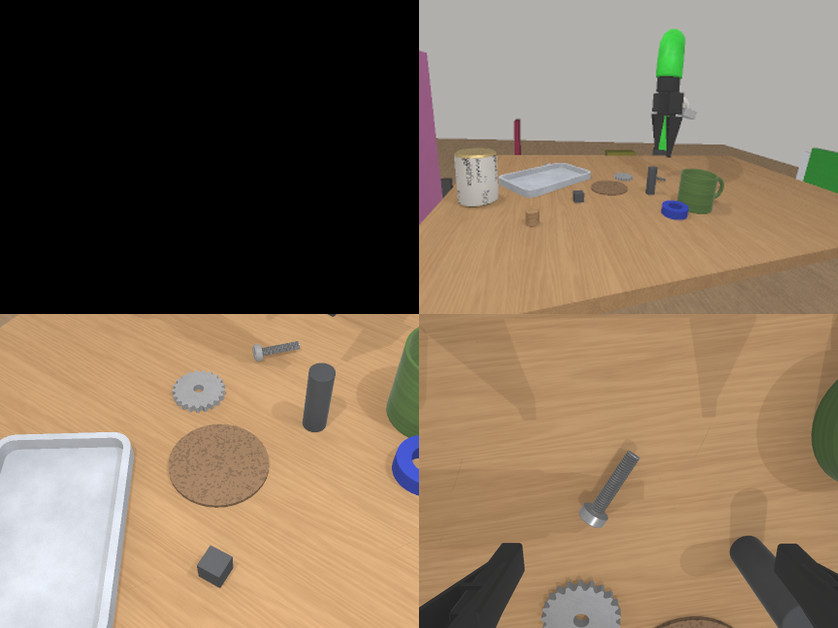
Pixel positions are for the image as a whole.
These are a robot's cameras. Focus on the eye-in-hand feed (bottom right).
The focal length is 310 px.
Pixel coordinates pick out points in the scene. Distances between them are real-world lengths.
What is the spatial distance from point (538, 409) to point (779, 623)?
0.182 metres

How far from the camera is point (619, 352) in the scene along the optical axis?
189 mm

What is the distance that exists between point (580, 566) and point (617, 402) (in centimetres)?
12.0

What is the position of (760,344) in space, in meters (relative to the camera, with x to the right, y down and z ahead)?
(0.082, -0.078, 0.192)

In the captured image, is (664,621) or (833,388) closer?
(833,388)

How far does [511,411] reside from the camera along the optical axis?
19.6 cm

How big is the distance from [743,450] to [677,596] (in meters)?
0.120

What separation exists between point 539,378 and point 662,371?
0.248 feet

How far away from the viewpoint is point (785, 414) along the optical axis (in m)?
0.204

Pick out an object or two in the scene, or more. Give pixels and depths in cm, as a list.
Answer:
- bolt (608, 492): 19.8 cm
- gear (581, 603): 22.6 cm
- cylinder (767, 582): 17.8 cm

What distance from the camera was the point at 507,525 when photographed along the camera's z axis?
215mm

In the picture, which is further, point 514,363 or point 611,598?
point 611,598

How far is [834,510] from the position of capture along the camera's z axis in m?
0.224

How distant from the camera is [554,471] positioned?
8.15 inches

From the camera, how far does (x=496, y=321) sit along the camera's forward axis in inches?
7.16

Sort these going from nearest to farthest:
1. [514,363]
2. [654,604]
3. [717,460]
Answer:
1. [514,363]
2. [717,460]
3. [654,604]

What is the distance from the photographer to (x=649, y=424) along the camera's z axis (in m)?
0.202

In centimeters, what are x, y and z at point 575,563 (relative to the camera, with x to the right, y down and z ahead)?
(-3.9, 6.7, 22.5)
